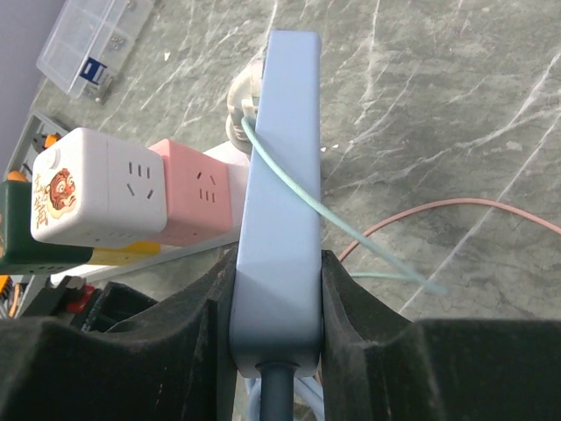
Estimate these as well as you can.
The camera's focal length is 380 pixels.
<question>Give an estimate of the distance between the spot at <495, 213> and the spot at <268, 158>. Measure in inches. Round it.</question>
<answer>Best guess: 6 inches.</answer>
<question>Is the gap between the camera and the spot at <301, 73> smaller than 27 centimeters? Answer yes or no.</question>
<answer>yes</answer>
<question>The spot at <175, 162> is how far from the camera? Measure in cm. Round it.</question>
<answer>Looks like 26 centimeters.</answer>
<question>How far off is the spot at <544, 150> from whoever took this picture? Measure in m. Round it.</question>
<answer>I'd estimate 0.21 meters.</answer>
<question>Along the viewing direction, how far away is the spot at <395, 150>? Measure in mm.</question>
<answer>Roughly 266 millimeters from the viewpoint.</answer>
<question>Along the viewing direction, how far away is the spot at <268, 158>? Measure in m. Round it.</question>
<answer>Estimated at 0.15 meters.</answer>
